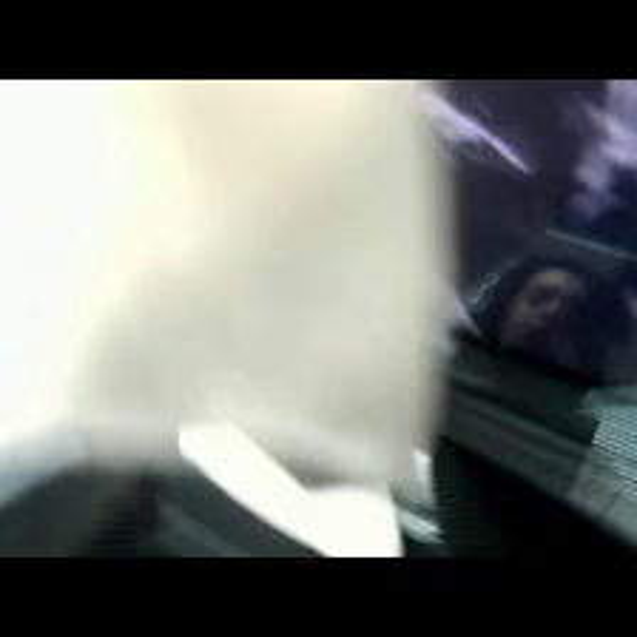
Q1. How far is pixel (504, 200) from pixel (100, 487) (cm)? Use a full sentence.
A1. Pixel (100, 487) lies at a distance from pixel (504, 200) of about 9.1 centimetres.

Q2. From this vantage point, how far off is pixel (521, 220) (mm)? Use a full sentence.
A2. The distance from the camera to pixel (521, 220) is 124 millimetres.

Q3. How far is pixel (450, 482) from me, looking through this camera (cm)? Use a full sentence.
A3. Pixel (450, 482) is at a depth of 14.8 centimetres.

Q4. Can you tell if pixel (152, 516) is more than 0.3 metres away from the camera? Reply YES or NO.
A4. NO

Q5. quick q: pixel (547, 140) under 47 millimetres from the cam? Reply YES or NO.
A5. NO

